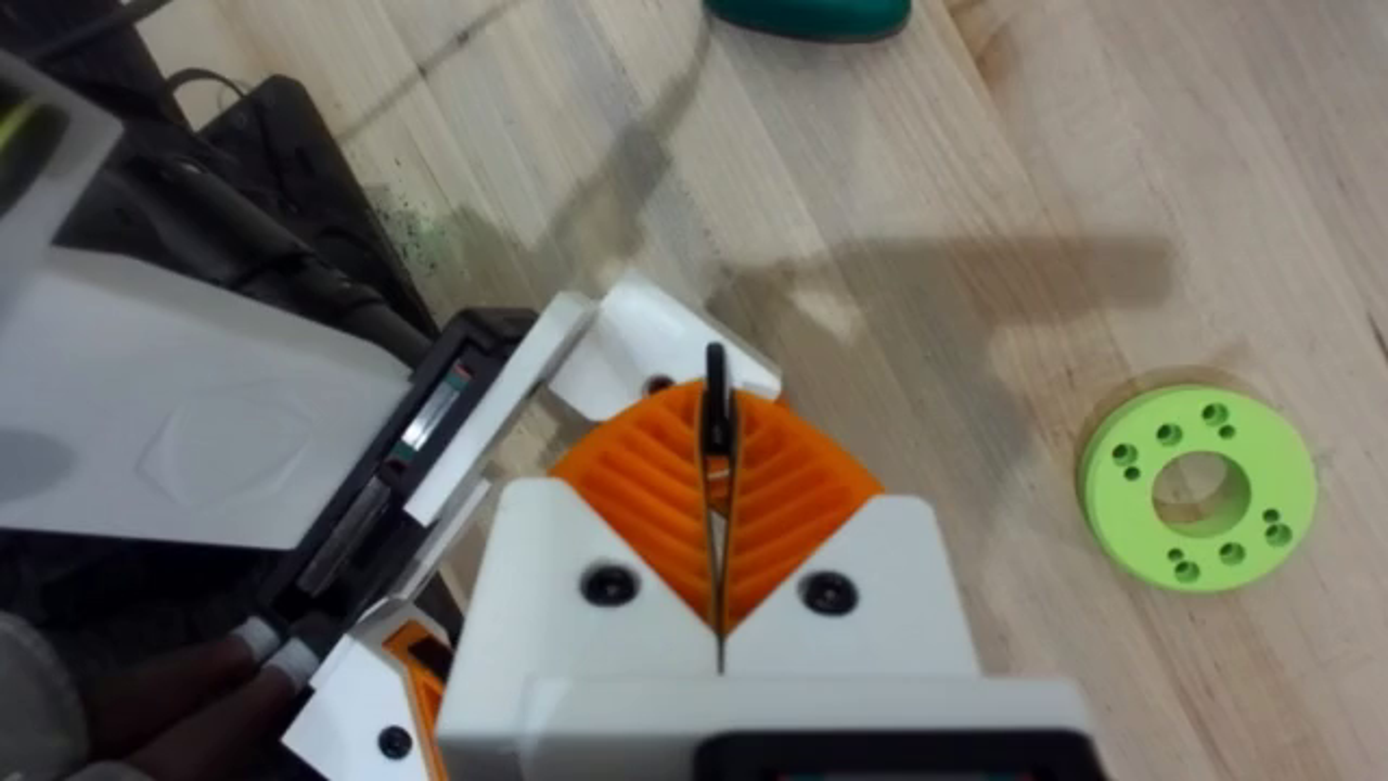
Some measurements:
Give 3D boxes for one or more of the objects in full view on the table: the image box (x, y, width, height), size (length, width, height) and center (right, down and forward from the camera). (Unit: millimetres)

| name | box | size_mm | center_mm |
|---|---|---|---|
| lime green ring | [1078, 386, 238, 206] | [87, 87, 21] | [211, 40, 338] |

